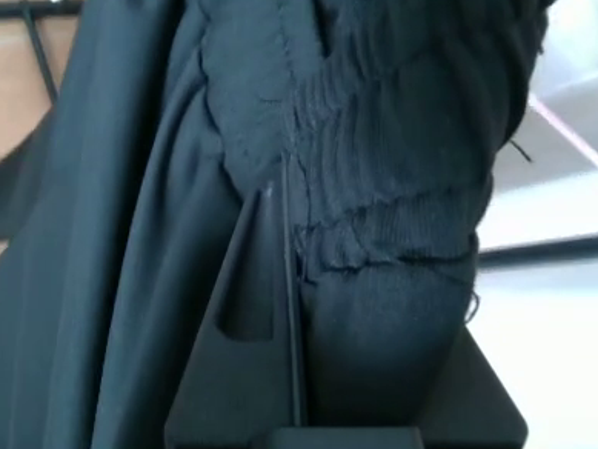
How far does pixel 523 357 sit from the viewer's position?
80.0 centimetres

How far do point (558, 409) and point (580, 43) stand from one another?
52.4cm

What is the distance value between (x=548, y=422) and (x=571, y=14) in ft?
1.939

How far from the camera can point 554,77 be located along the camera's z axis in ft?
2.131

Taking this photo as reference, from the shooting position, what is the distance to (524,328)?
2.529 feet

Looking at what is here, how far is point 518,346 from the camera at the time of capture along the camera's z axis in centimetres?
79.4

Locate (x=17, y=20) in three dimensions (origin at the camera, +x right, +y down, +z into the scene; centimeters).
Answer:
(-68.4, -49.5, 115.4)

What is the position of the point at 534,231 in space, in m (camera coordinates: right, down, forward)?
(0.344, 0.010, 0.746)

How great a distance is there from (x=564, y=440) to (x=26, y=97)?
4.189 feet

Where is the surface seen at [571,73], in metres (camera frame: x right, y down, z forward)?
(0.339, -0.189, 0.627)

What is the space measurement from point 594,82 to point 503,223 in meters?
0.240

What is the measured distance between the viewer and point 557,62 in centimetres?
63.8

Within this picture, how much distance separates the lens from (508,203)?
0.728 m

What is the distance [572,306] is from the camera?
0.701 m

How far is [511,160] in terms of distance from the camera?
2.325ft

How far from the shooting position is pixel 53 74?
118.0 centimetres
